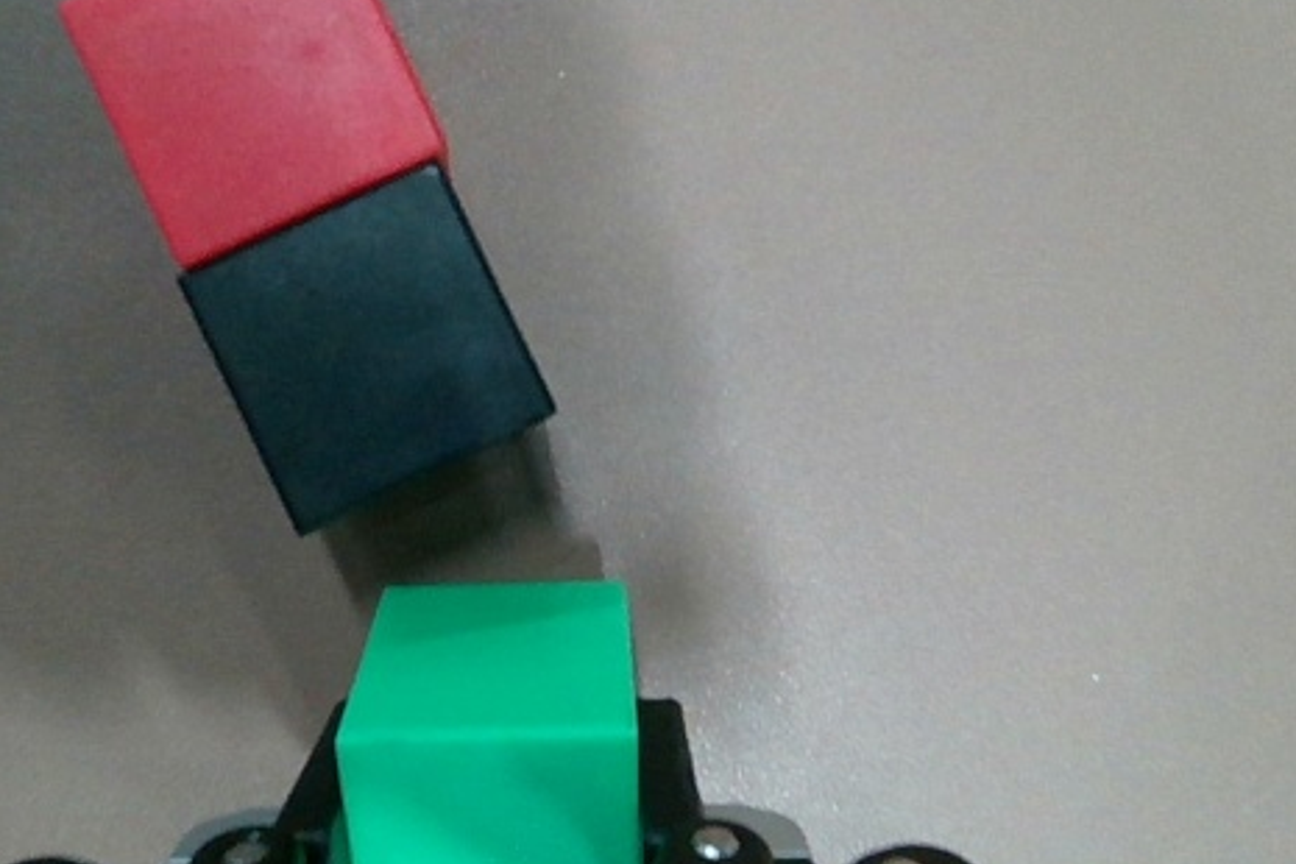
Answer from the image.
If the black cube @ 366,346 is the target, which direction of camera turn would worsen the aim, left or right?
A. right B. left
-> A. right
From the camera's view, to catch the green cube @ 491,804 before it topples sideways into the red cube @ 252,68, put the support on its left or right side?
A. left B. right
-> A. left
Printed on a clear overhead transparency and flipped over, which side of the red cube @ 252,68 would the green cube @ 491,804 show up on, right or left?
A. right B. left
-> B. left
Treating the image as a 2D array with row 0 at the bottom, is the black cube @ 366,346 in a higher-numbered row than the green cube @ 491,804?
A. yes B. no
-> A. yes
